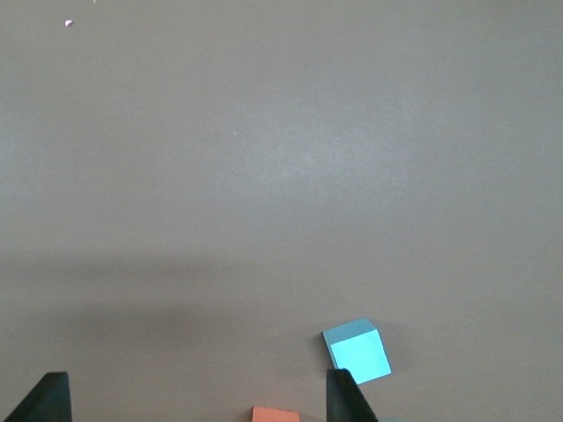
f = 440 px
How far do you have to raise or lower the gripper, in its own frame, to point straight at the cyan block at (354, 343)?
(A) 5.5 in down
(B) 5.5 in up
(A) 5.5 in down
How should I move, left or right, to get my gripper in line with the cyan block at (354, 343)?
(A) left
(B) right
(B) right
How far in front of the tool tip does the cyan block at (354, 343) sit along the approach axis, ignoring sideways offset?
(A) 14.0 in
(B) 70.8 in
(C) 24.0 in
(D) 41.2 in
(A) 14.0 in
